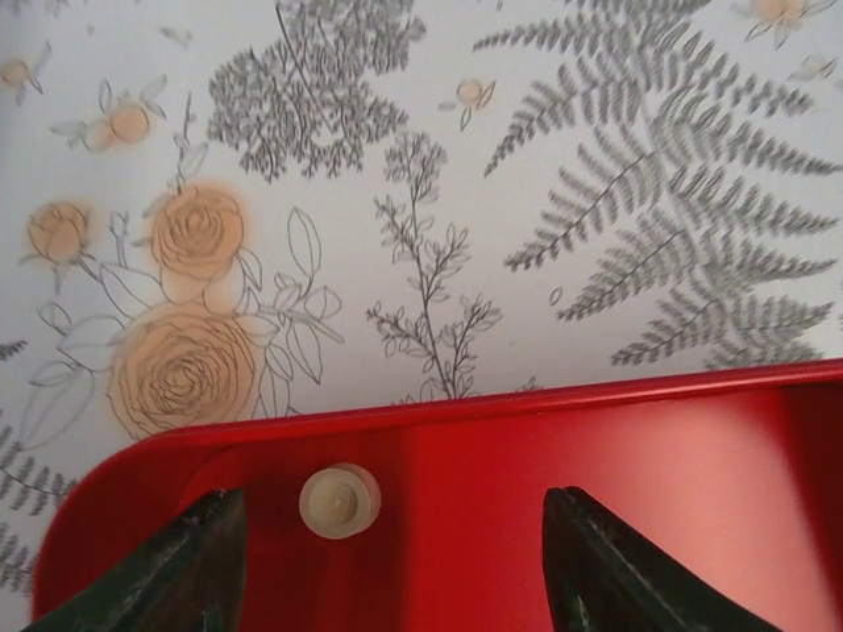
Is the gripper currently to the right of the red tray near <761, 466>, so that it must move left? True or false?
false

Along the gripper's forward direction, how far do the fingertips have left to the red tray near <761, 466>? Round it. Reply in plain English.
To be level with the red tray near <761, 466>, the gripper must still advance 4 cm.

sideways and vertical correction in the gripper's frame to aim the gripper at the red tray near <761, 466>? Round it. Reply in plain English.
Aligning the claw with the red tray near <761, 466> in gripper coordinates takes 9 cm right and 2 cm down.

